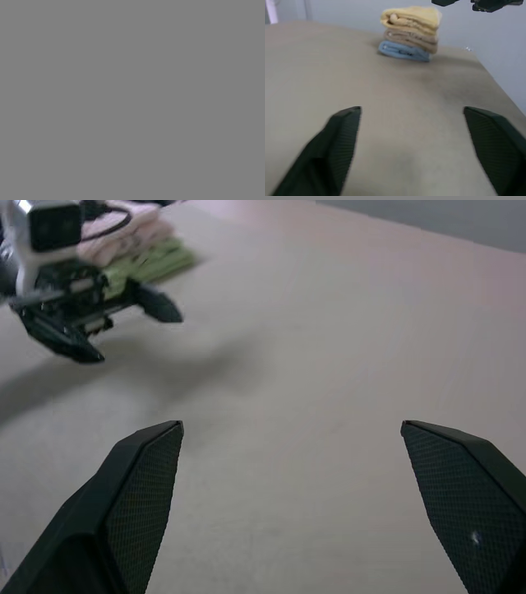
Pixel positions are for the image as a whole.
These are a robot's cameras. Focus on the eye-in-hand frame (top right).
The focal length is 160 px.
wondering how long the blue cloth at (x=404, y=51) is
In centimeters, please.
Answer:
approx. 14.1 cm
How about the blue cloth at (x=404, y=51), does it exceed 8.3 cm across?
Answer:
no
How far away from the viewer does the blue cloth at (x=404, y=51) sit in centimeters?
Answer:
approx. 43.2 cm
